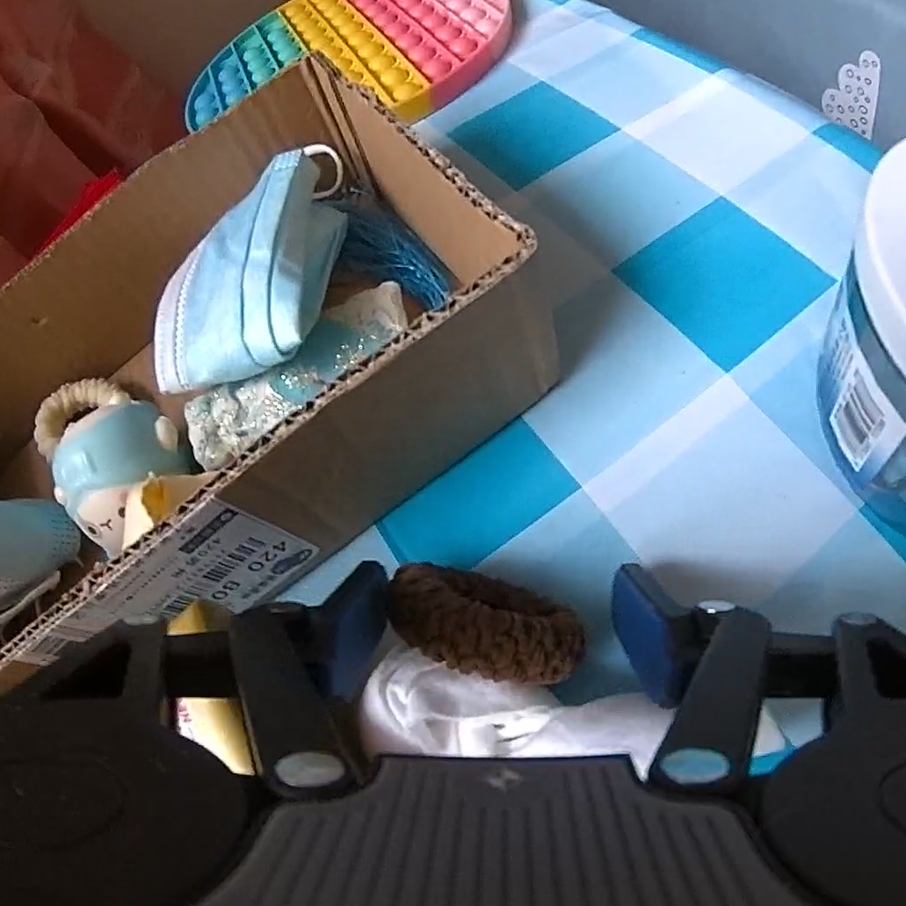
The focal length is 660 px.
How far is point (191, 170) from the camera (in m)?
0.20
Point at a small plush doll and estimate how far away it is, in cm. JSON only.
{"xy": [102, 444], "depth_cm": 17.0}
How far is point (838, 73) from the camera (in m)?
0.54
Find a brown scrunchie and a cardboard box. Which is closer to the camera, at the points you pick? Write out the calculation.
Brown scrunchie: pixel (473, 622), depth ≈ 13.2 cm
Cardboard box: pixel (473, 365), depth ≈ 16.1 cm
Depths: 13.2 < 16.1
Answer: brown scrunchie
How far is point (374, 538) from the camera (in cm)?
19.0
